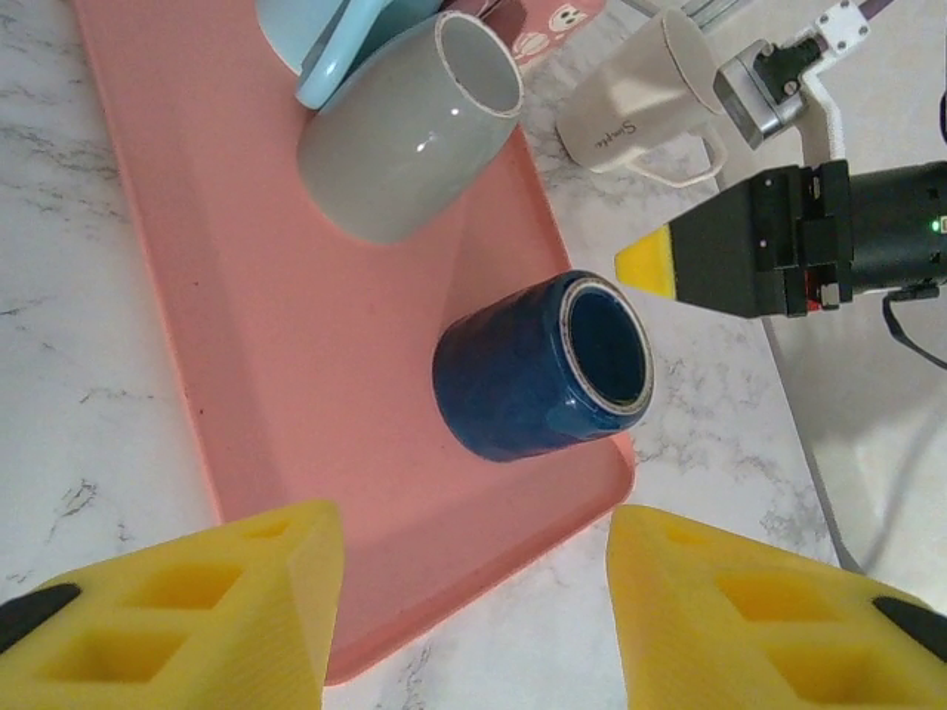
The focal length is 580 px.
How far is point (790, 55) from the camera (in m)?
0.26
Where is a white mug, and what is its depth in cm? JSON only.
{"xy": [637, 111], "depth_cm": 41.3}
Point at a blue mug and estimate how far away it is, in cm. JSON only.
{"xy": [526, 385], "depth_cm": 27.0}
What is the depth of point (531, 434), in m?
0.28
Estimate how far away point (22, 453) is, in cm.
19.6
